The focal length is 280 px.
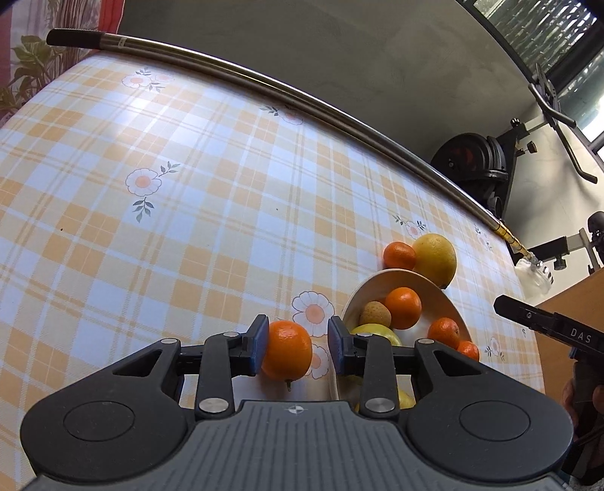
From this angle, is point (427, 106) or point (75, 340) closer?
point (75, 340)

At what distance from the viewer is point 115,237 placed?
0.562ft

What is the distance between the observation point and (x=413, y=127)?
1.335 meters

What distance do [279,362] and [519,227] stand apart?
4.653 ft

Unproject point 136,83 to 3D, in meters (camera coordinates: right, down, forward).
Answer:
(-0.194, -0.208, 0.254)

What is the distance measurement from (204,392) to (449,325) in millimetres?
249

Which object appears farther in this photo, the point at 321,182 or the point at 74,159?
the point at 321,182

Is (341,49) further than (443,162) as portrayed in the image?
No

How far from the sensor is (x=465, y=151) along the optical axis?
114.3cm

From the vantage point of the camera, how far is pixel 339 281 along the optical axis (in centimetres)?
24.7

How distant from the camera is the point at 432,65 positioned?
102.1cm

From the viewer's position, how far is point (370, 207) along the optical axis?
327 millimetres

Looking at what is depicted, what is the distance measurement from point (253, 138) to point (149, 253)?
0.178 meters

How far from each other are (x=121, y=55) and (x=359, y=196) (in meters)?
0.395

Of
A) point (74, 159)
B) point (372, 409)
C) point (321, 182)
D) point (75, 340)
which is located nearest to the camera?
point (372, 409)

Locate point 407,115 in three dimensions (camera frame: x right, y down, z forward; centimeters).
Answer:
(58.6, -73.8, 128.5)

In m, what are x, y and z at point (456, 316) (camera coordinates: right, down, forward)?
(0.172, 0.066, 0.266)

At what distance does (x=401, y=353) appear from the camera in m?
0.092

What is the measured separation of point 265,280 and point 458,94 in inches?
59.49

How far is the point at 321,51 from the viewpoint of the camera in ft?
3.452

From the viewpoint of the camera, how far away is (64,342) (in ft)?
0.402

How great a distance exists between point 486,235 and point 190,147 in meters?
0.558

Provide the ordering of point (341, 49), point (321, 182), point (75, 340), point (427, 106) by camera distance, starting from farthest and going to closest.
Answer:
point (427, 106), point (341, 49), point (321, 182), point (75, 340)
